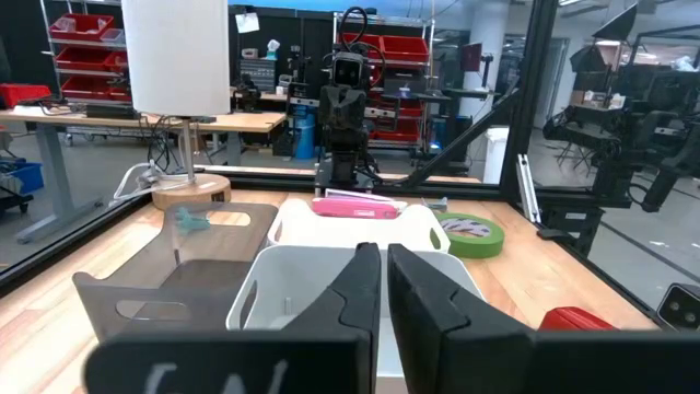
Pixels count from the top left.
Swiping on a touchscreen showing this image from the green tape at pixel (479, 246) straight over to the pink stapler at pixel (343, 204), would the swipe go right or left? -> left
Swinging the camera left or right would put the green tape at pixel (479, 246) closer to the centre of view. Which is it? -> right
